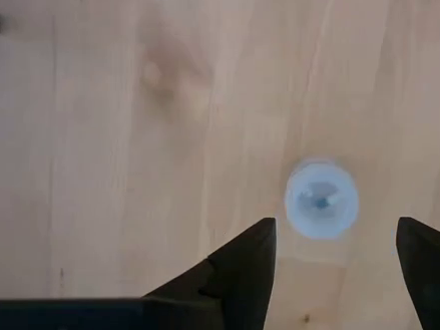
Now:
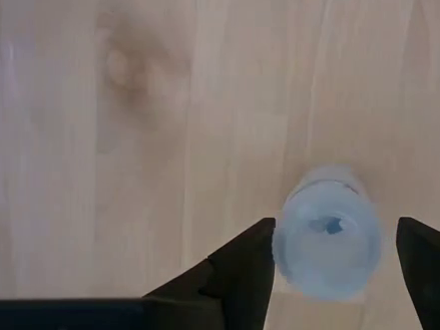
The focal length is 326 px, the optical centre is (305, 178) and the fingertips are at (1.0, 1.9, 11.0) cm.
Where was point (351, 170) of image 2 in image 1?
[335, 161]
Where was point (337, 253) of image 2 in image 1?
[324, 221]
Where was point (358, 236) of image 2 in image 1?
[340, 210]
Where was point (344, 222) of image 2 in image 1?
[330, 199]
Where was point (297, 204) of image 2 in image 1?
[293, 187]
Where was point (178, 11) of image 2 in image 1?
[204, 33]
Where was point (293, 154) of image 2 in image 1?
[290, 149]
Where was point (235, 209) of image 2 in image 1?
[243, 195]
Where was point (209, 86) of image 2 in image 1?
[227, 94]
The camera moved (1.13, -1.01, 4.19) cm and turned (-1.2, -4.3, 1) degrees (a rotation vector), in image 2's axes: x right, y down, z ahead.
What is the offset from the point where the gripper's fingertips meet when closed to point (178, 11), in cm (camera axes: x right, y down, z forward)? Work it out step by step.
Match in image 1: (204, 33)
Lens distortion: small
Corrected for the turn = (204, 33) rotated by (1.2, 4.3, -1) degrees = (227, 29)
Parallax in x = 227 - 178 = 49 px
Pixels from centre = 227 - 305 = -78 px
Depth = (focal length * move right - pixels from centre * move ahead) / parallax = (326 * 1.13 - (-78) * 4.19) / 49 = (368.38 - (-326.82)) / 49 = 695.2 / 49 = 14.2 cm
Right of the camera = (x - centre x) * depth / focal length = (178 - 305) * 14.2 / 326 = -5.5 cm
Down from the camera = (y - centre y) * depth / focal length = (11 - 178) * 14.2 / 326 = -7.3 cm
From the fingertips = (right, down, depth) - fingertips = (-5.5, -7.3, 14.2) - (1.0, 1.9, 11.0) = (-6.5, -9.2, 3.2) cm
Between the fingers? no
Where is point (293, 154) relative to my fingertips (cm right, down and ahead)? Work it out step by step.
Match in image 1: (290, 149)
Lens distortion: small
Corrected for the turn = (290, 149) rotated by (1.2, 4.3, -1) degrees = (314, 142)
Parallax in x = 314 - 293 = 21 px
Pixels from centre = 314 - 305 = 9 px
Depth = (focal length * move right - pixels from centre * move ahead) / parallax = (326 * 1.13 - 9 * 4.19) / 21 = (368.38 - 37.71) / 21 = 330.67 / 21 = 15.7 cm
Right of the camera = (x - centre x) * depth / focal length = (293 - 305) * 15.7 / 326 = -0.6 cm
Down from the camera = (y - centre y) * depth / focal length = (154 - 178) * 15.7 / 326 = -1.2 cm
From the fingertips = (right, down, depth) - fingertips = (-0.6, -1.2, 15.7) - (1.0, 1.9, 11.0) = (-1.6, -3.1, 4.7) cm
Between the fingers? no
